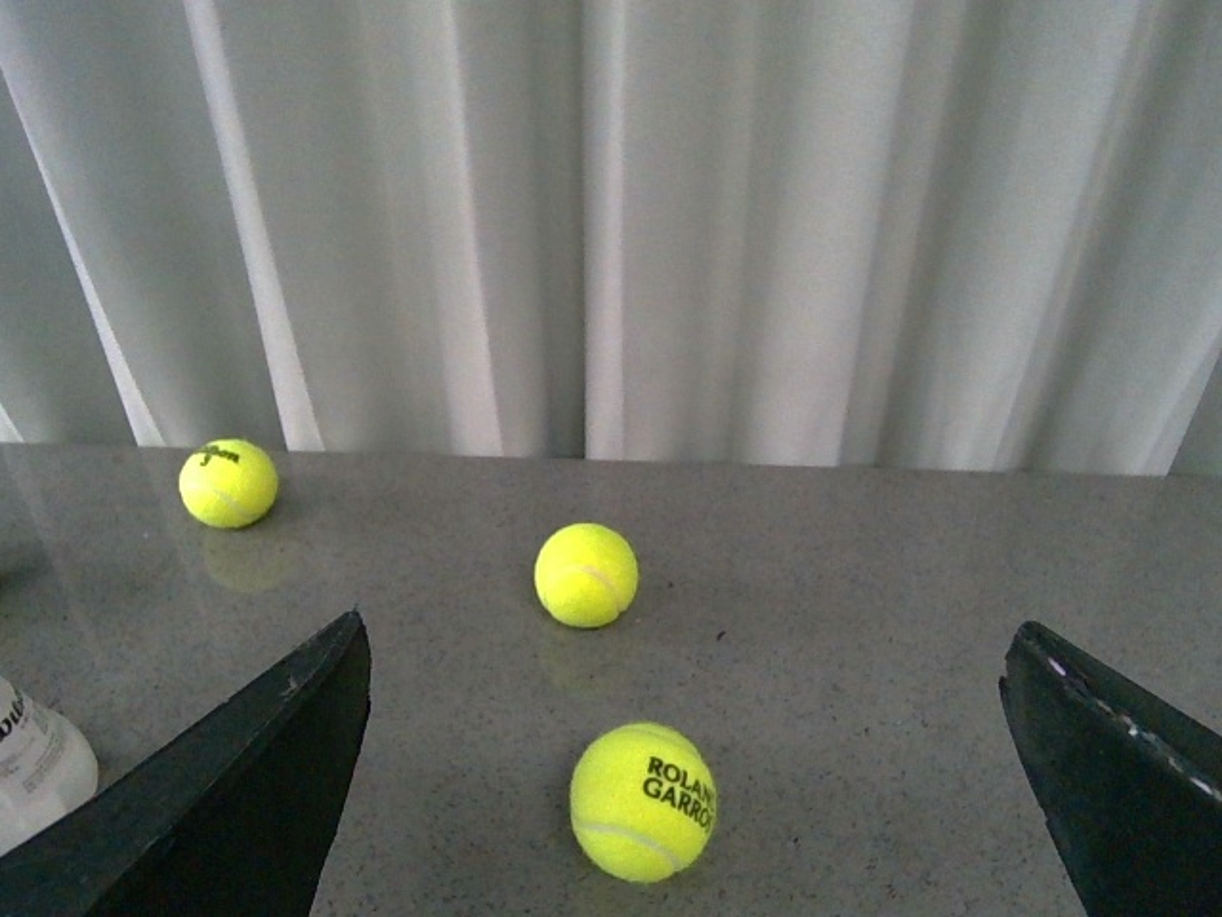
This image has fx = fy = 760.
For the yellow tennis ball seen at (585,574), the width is 65 millimeters.
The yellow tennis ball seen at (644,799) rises 69 millimeters from the table.
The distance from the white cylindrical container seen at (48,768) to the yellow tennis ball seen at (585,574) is 286 millimeters.
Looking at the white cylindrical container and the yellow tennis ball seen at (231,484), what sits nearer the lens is the white cylindrical container.
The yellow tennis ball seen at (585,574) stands 64 millimeters high.
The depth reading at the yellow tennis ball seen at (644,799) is 324 millimeters.
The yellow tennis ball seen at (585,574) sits 471 millimeters from the camera.
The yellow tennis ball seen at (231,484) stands 66 millimeters high.
